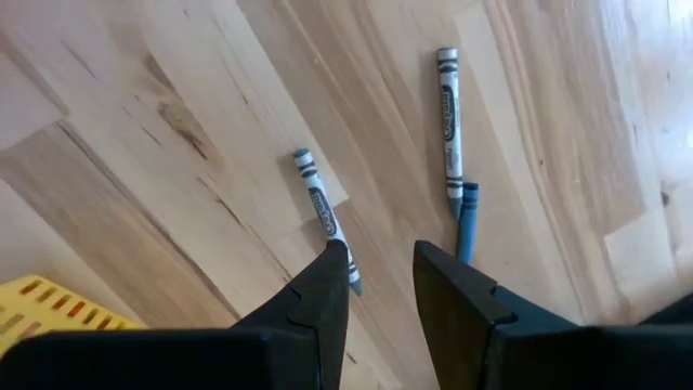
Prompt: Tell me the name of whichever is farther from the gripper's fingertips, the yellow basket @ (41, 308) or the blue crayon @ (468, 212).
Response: the yellow basket

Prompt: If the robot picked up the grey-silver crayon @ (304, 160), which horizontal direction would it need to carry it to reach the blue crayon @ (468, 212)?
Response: right

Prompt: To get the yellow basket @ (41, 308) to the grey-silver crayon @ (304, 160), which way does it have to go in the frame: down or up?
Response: up

